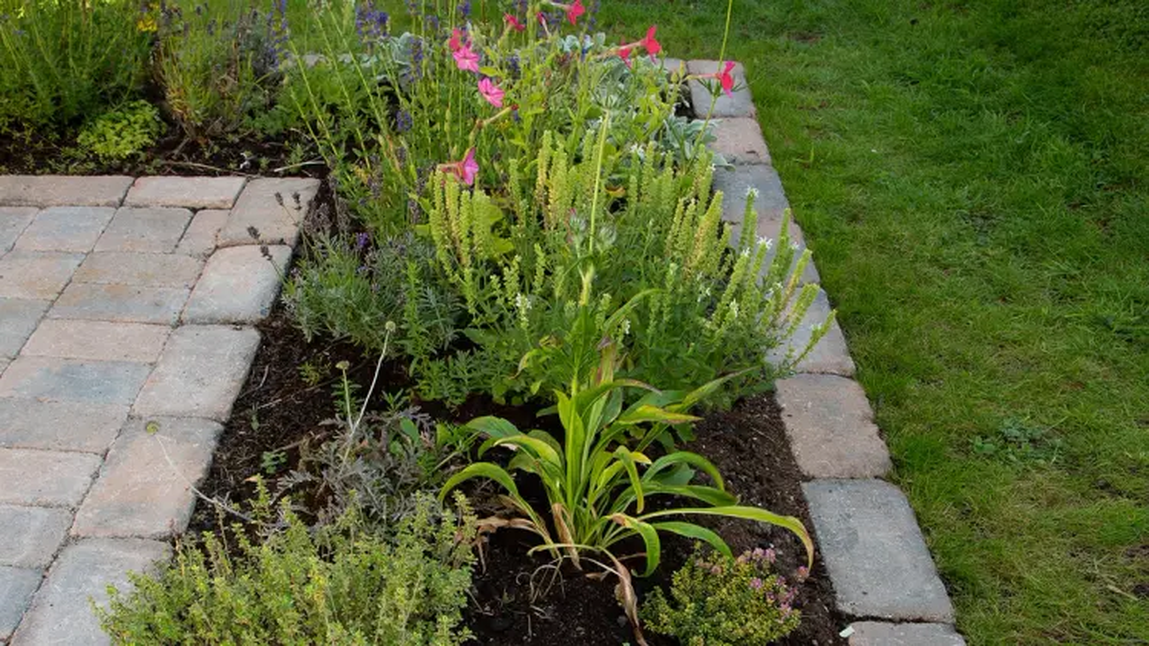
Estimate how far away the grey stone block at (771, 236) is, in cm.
377.0
